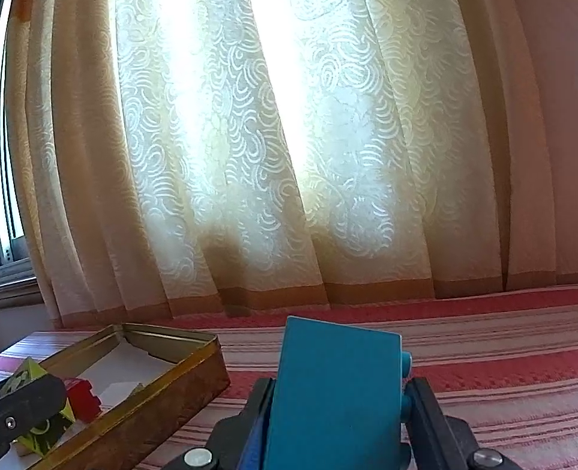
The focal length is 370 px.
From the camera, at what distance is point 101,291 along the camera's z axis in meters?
0.595

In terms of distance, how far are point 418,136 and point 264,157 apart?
8.14 inches

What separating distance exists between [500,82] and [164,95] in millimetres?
478

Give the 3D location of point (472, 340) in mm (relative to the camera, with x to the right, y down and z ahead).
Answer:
(197, 111, 350)

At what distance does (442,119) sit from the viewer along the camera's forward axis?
1.455 feet

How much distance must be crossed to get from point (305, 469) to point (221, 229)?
1.640ft

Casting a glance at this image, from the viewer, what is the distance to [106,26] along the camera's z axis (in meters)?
0.495

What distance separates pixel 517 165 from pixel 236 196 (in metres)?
0.385

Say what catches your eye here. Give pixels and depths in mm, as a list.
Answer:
- teal studded brick (332, 425): 91 mm

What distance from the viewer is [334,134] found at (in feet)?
1.550

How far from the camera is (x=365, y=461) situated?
8.4 cm

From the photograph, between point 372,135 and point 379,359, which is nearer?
point 379,359

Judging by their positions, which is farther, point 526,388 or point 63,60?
point 63,60

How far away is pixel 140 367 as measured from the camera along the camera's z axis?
0.400 metres

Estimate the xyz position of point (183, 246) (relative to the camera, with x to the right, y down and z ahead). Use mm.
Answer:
(-157, 14, 535)

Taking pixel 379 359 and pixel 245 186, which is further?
pixel 245 186

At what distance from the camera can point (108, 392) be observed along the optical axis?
30.1 centimetres

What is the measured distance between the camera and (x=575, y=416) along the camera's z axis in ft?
0.620
